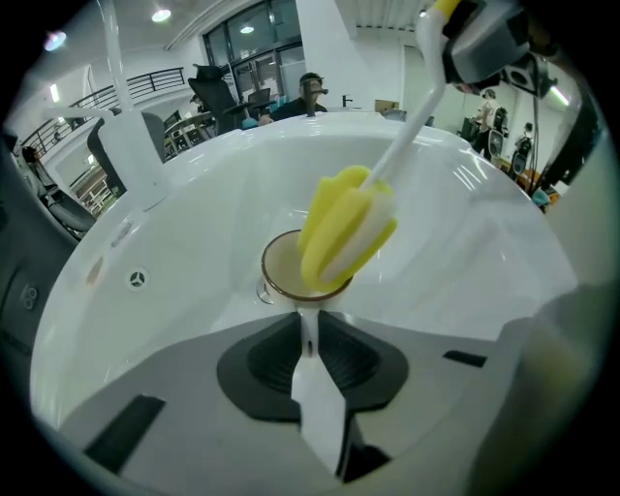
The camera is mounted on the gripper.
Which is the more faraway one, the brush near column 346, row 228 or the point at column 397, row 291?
The point at column 397, row 291.

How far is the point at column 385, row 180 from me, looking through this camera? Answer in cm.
About 7.0 centimeters.

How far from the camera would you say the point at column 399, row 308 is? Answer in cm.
About 17.1 centimeters.

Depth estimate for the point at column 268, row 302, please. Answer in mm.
About 210 millimeters.

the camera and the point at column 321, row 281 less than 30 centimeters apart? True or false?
True.

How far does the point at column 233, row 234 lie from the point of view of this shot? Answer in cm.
About 22.5 centimeters.

